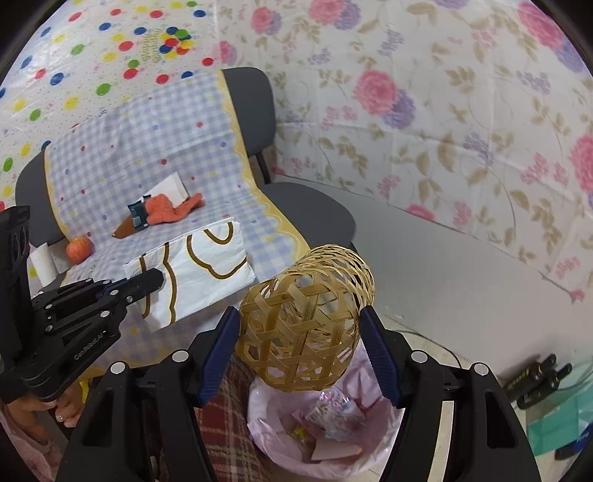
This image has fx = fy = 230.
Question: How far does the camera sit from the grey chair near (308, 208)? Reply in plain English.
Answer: 0.423 m from the camera.

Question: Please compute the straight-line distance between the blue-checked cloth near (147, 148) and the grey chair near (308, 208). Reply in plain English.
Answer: 0.429 m or so.

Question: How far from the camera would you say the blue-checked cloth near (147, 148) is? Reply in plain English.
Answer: Its depth is about 0.452 m.

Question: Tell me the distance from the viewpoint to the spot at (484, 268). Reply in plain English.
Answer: Depth: 0.399 m.

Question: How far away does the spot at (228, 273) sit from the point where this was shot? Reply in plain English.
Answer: 0.213 m from the camera.

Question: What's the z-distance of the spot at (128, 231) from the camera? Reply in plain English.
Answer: 0.474 m from the camera.

